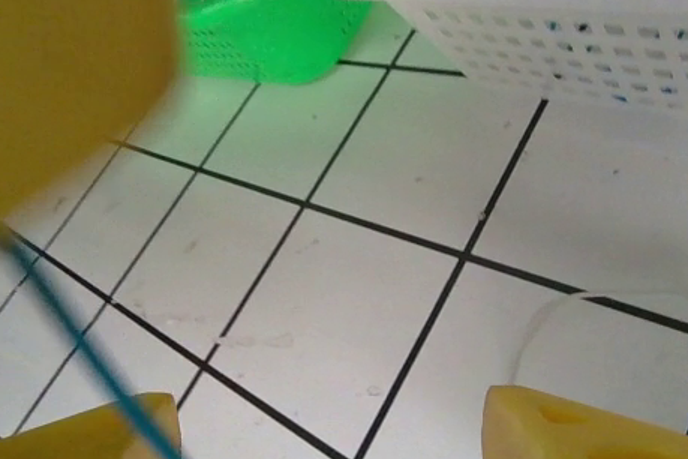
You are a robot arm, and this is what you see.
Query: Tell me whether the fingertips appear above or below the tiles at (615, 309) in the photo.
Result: In the photo, the fingertips are below the tiles at (615, 309).
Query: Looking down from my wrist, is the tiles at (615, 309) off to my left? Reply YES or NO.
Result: NO
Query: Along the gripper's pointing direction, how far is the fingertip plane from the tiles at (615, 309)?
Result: Around 11.0 centimetres to go.
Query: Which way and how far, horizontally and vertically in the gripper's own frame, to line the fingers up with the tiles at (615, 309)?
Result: The gripper should go 10.9 centimetres to the right and 6.0 centimetres down.
